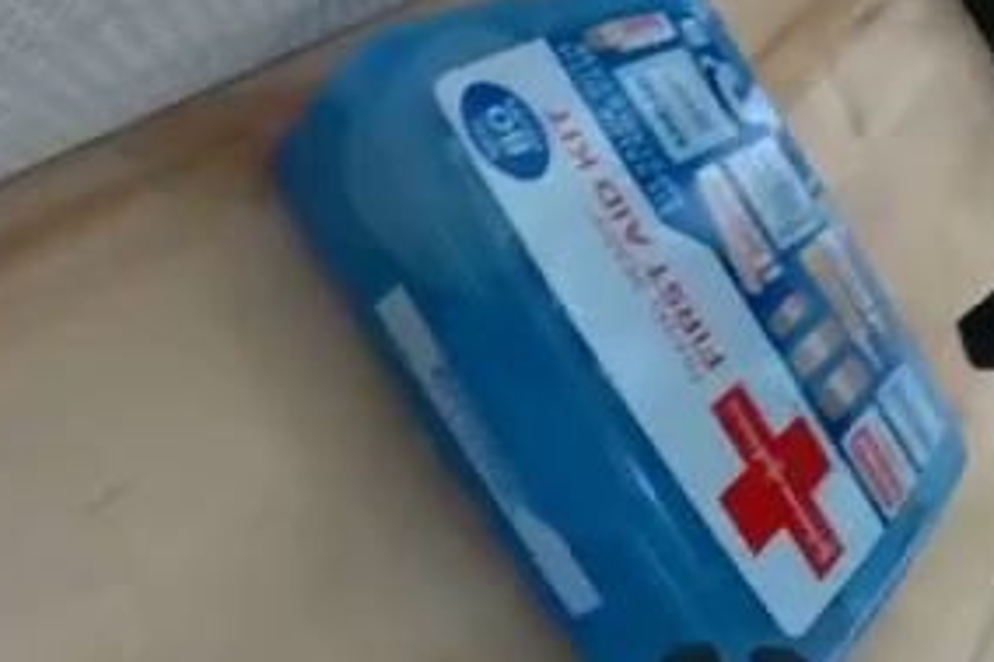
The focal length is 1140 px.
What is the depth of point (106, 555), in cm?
17.5
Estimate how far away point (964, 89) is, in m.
0.54
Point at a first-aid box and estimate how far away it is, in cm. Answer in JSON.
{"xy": [575, 229], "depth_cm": 22.1}
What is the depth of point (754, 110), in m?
0.29
